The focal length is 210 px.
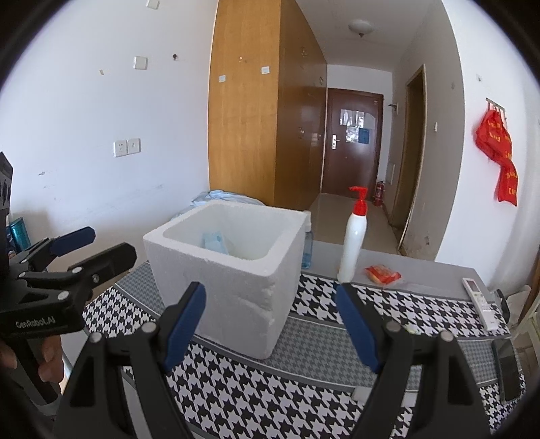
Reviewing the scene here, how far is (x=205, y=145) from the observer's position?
1.489 metres

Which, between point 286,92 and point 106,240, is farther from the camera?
point 286,92

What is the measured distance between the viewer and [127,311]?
11.62 inches

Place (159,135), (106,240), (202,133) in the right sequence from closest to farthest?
(106,240) → (159,135) → (202,133)

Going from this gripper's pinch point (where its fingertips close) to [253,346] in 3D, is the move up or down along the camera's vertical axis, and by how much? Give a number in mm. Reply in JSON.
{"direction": "down", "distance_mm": 112}

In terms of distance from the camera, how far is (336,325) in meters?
0.304

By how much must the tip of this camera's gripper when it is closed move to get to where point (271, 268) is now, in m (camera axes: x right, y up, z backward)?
(0.000, 0.001, -0.055)

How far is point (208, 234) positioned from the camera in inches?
13.19

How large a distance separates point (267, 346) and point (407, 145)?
2.746 metres

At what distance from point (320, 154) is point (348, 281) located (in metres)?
3.242

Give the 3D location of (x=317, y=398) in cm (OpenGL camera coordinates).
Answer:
(5.9, -21.1, -18.9)

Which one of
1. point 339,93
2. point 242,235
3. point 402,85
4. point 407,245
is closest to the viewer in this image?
point 242,235

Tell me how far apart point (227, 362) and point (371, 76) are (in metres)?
4.106

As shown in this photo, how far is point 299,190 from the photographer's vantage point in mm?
2209

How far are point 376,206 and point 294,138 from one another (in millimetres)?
2295

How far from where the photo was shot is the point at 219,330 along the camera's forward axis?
0.242 m

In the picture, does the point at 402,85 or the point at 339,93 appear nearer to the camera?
the point at 402,85

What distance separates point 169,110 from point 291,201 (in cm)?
133.8

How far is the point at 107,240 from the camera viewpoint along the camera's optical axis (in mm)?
866

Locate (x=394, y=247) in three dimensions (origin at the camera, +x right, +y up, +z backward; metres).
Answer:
(1.359, -0.195, -1.983)

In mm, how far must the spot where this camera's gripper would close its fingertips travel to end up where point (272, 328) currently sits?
123

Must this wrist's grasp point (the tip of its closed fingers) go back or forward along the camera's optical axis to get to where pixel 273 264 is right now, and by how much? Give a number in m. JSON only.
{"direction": "forward", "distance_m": 0.061}

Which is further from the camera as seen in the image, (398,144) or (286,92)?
(398,144)

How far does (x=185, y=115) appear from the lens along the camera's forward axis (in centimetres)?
119.3

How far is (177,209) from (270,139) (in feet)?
2.682

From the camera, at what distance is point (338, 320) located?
0.314 m

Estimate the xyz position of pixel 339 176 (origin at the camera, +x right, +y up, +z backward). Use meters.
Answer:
(1.257, 0.977, -3.529)
